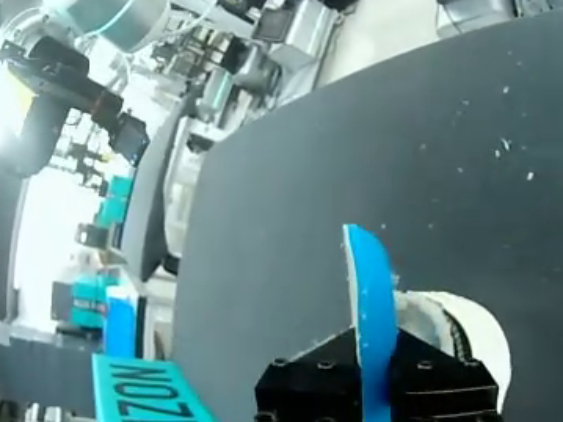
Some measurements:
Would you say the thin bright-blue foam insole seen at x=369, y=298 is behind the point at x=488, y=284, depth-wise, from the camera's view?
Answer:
nope
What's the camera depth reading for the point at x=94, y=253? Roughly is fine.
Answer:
478 centimeters
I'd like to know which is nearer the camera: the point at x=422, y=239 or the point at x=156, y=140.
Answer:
the point at x=422, y=239
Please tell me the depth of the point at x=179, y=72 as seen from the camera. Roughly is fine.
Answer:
359 centimeters
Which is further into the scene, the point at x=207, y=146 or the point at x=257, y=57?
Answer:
the point at x=257, y=57
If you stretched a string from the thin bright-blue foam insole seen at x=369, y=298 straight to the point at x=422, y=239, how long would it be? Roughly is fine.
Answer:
11 centimeters
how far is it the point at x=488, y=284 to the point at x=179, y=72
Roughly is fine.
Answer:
406 centimeters
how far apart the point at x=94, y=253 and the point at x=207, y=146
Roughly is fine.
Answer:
454 centimeters
